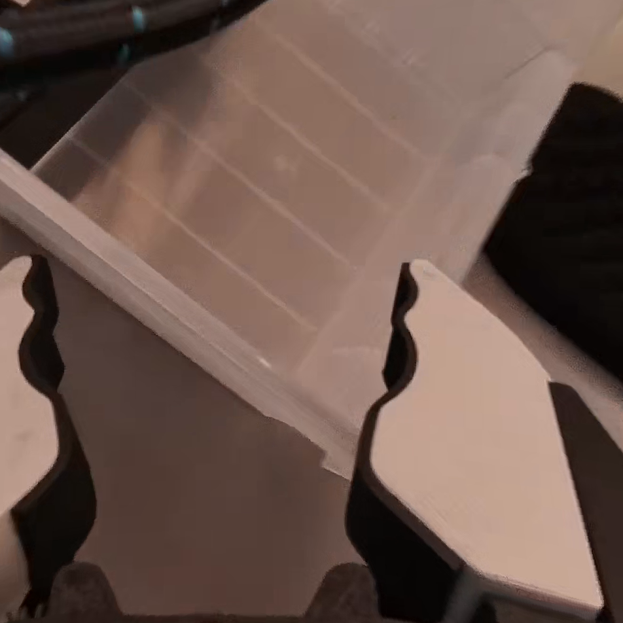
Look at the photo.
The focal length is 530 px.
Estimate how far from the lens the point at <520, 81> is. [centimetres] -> 24.2 cm
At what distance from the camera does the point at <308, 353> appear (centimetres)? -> 22.2 cm
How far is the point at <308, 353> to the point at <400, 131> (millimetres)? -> 119 mm
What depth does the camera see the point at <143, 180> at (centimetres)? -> 20.5 cm
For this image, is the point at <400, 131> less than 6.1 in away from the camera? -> no
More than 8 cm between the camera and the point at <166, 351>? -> yes
